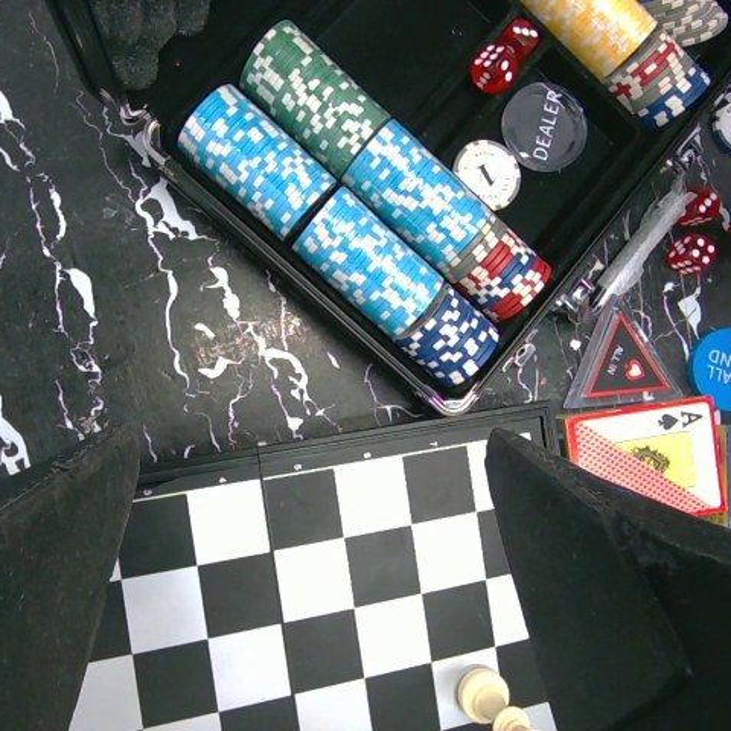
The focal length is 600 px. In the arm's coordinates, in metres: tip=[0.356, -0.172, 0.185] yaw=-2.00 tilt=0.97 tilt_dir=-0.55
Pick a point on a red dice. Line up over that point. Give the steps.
Red dice: at (693, 252)
Spot straight below the gripper: (259, 431)
Gap right in the image ≈ 0.245 m
Gap up in the image ≈ 0.103 m
Image right, in the arm's axes = (cos(yaw), sin(yaw)) = (cos(-2.00), sin(-2.00)) = (-0.416, -0.909)
Image up, in the arm's axes = (-sin(yaw), cos(yaw)) = (0.909, -0.416)
Move = gap right * image right + gap up * image up = 0.245 * (-0.416, -0.909) + 0.103 * (0.909, -0.416) = (-0.008, -0.266) m
New position = tip + move = (0.356, -0.172) + (-0.008, -0.266) = (0.348, -0.438) m
Length of the move = sqrt((-0.008)^2 + (-0.266)^2) = 0.266 m
Lined up before moving (within 0.02 m)? 0.266 >= 0.02, so no
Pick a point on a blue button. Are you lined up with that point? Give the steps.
Blue button: at (728, 364)
Spot straight below the gripper: (259, 431)
Gap right in the image ≈ 0.278 m
Gap up in the image ≈ 0.041 m
Image right, in the arm's axes = (cos(yaw), sin(yaw)) = (cos(-2.00), sin(-2.00)) = (-0.416, -0.909)
Image up, in the arm's axes = (-sin(yaw), cos(yaw)) = (0.909, -0.416)
Move = gap right * image right + gap up * image up = 0.278 * (-0.416, -0.909) + 0.041 * (0.909, -0.416) = (-0.078, -0.270) m
New position = tip + move = (0.356, -0.172) + (-0.078, -0.270) = (0.278, -0.442) m
Length of the move = sqrt((-0.078)^2 + (-0.270)^2) = 0.281 m
Lined up (within 0.02 m)? 0.281 >= 0.02, so no
